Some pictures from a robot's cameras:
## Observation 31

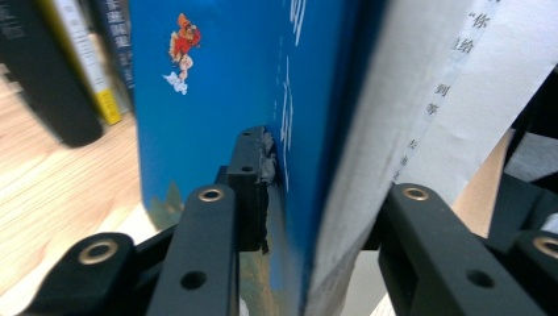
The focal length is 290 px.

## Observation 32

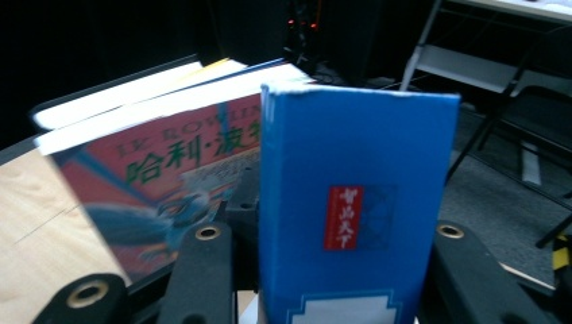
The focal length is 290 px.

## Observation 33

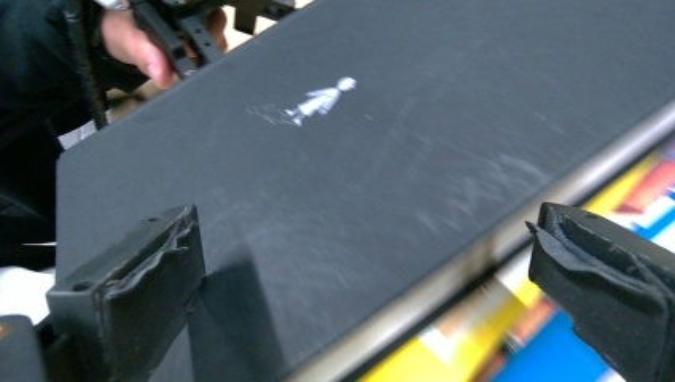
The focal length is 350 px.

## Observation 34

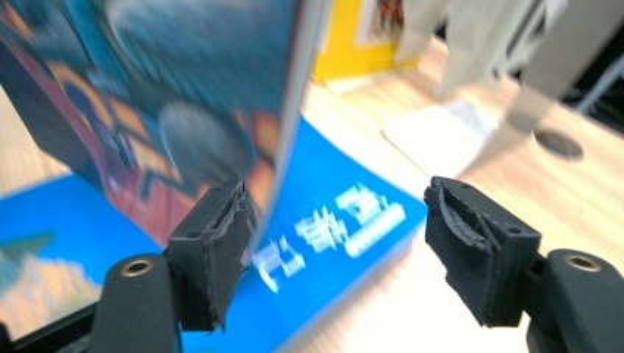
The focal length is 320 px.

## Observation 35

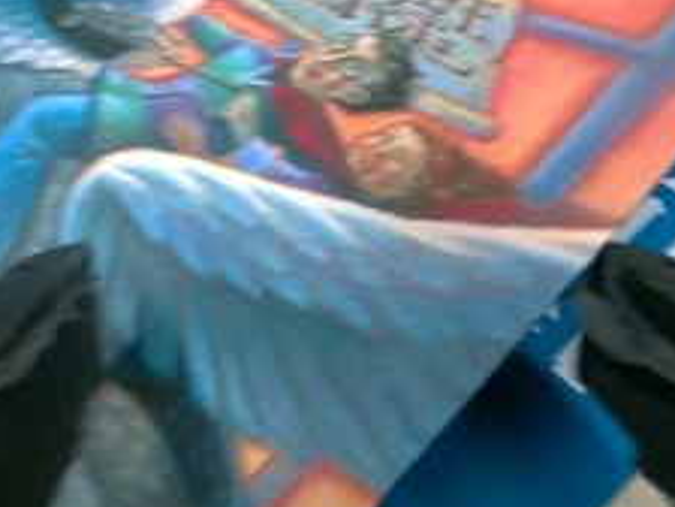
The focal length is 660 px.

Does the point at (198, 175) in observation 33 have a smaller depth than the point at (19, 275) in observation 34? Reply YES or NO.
YES
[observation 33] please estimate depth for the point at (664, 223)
13.5cm
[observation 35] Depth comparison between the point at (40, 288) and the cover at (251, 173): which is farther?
The cover at (251, 173)
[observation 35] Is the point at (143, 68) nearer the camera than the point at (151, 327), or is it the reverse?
The point at (151, 327)
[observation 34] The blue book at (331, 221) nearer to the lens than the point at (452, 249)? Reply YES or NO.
NO
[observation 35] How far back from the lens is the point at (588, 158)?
10.2cm
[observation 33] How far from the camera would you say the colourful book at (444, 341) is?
10.8cm
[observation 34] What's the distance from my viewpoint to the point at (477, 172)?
29.2cm
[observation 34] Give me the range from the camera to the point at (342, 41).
33.4cm
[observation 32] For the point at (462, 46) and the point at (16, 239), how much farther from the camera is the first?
132.3cm
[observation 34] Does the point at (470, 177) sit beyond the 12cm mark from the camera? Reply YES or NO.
YES
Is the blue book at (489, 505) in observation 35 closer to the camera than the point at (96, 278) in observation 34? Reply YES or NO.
YES
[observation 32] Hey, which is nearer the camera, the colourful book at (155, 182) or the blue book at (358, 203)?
The blue book
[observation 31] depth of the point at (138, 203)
22.9cm
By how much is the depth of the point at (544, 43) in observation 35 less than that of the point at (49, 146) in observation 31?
16.3cm
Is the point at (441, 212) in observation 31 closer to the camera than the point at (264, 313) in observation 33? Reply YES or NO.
YES
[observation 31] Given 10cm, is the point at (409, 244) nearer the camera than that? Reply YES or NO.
YES
